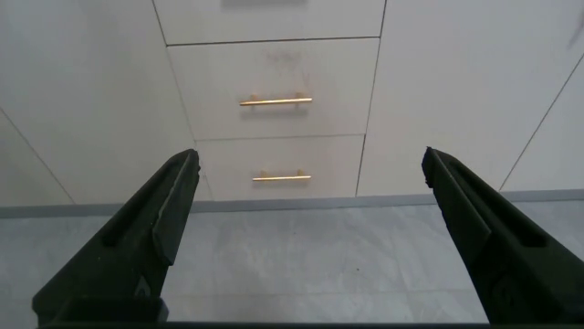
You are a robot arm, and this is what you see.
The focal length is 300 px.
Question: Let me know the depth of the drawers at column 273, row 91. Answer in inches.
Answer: 24.6 in

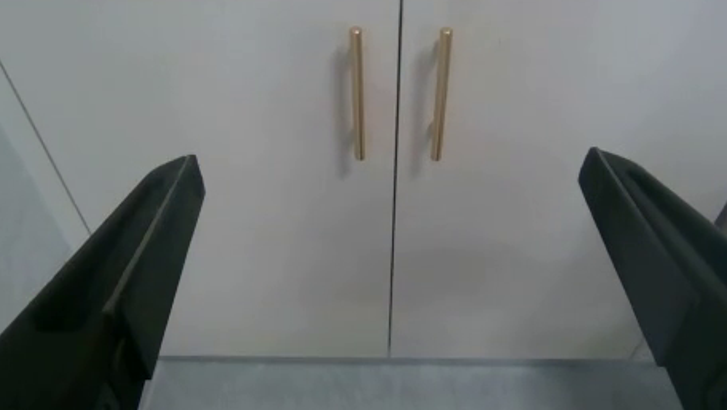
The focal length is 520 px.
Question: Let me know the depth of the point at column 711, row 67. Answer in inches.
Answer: 19.3 in

